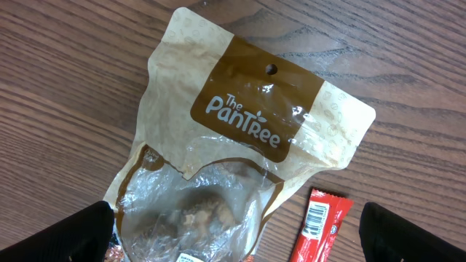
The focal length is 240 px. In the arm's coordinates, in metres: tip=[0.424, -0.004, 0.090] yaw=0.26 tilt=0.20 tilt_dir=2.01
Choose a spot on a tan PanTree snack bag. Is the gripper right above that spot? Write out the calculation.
Tan PanTree snack bag: at (248, 124)
Going straight down, the gripper lands at: (235, 156)
Gap right in the image ≈ 0.009 m
Gap up in the image ≈ 0.021 m
Image right, in the arm's axes = (cos(yaw), sin(yaw)) = (cos(0.26), sin(0.26)) = (0.966, 0.257)
Image up, in the arm's axes = (-sin(yaw), cos(yaw)) = (-0.257, 0.966)
Move = gap right * image right + gap up * image up = 0.009 * (0.966, 0.257) + 0.021 * (-0.257, 0.966) = (0.003, 0.023) m
Goal = tip + move = (0.424, -0.004) + (0.003, 0.023) = (0.427, 0.019) m
Length of the move = sqrt(0.003^2 + 0.023^2) = 0.023 m
Lined up (within 0.02 m)? 0.023 >= 0.02, so no
